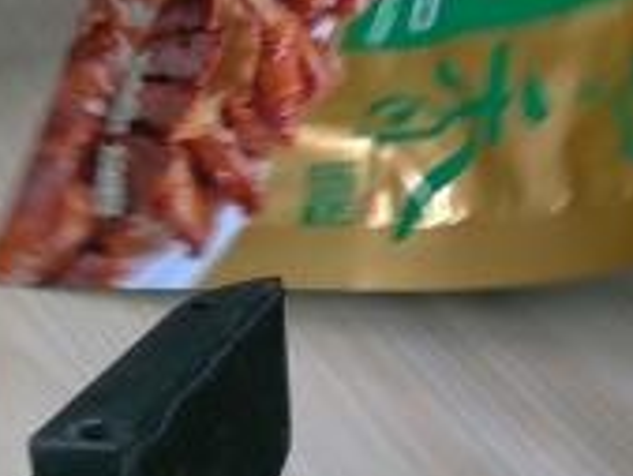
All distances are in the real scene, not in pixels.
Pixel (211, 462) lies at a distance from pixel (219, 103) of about 13.6 cm.
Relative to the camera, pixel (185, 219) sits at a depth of 20.1 cm.
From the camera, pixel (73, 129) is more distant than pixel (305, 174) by 3.8 cm.
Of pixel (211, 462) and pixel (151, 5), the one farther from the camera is pixel (151, 5).
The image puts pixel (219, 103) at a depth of 20.3 cm.
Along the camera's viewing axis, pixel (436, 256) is 16.2 cm out.
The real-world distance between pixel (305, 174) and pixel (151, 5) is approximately 6.6 cm.
